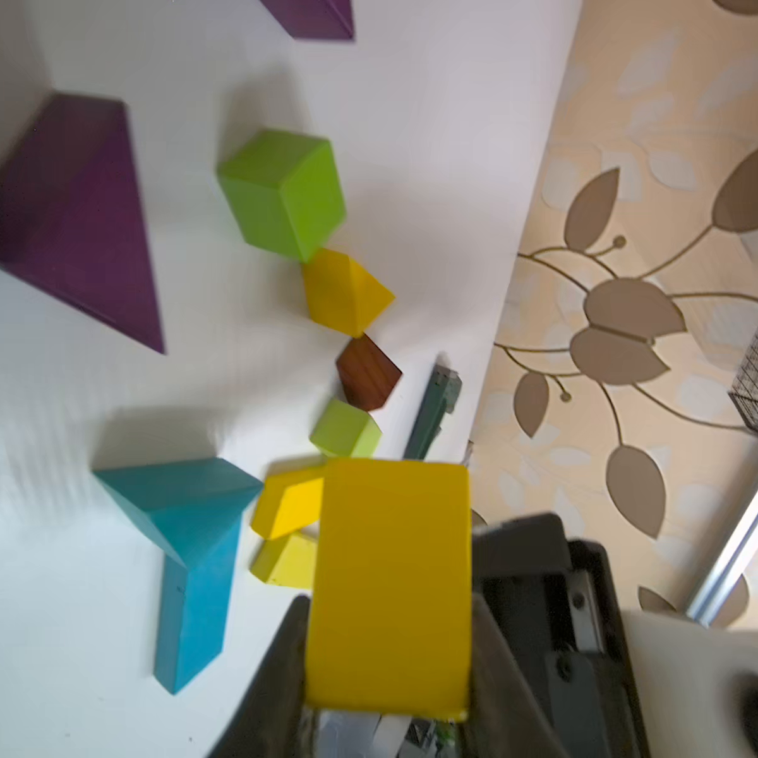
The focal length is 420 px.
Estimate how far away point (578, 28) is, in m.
0.553
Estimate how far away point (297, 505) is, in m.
0.244
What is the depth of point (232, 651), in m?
0.259
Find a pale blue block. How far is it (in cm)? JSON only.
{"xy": [196, 590], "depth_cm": 18.8}
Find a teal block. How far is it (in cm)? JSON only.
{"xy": [184, 501], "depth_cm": 14.5}
